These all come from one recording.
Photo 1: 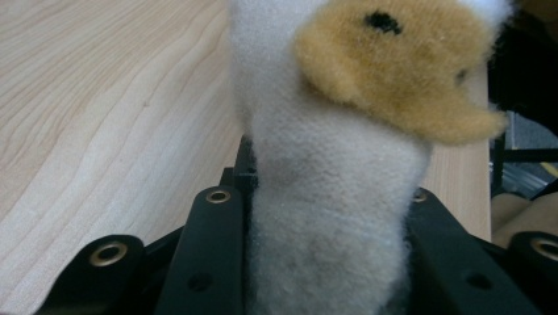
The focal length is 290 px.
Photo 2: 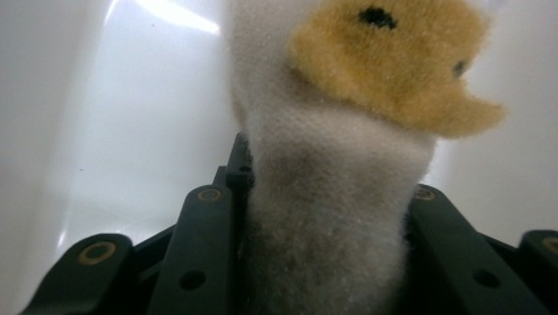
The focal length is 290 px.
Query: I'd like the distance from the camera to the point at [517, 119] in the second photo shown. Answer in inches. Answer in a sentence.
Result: The image puts the point at [517, 119] in the second photo shown at a depth of 7.1 inches.
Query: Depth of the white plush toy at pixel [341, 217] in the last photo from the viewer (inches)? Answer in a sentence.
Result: The white plush toy at pixel [341, 217] in the last photo lies at roughly 2.4 inches from the camera.
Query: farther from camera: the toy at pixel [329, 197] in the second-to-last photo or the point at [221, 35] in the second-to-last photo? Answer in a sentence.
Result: Comparing the toy at pixel [329, 197] in the second-to-last photo with the point at [221, 35] in the second-to-last photo, the object at greater depth is the point at [221, 35] in the second-to-last photo.
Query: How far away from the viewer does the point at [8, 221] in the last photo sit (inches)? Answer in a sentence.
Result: The image puts the point at [8, 221] in the last photo at a depth of 4.3 inches.
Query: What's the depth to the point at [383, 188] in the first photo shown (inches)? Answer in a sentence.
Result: The point at [383, 188] in the first photo shown appears at a camera distance of 2.4 inches.
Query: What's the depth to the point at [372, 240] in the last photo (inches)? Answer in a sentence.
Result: The distance between the lens and the point at [372, 240] in the last photo is 2.4 inches.
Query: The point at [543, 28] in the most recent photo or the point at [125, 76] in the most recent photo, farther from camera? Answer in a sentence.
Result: Between the point at [543, 28] in the most recent photo and the point at [125, 76] in the most recent photo, the one lying at greater depth is the point at [543, 28] in the most recent photo.
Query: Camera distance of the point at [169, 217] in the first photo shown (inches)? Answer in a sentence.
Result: The range from the camera to the point at [169, 217] in the first photo shown is 5.7 inches.
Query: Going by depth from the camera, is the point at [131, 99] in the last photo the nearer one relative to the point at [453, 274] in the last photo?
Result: nope
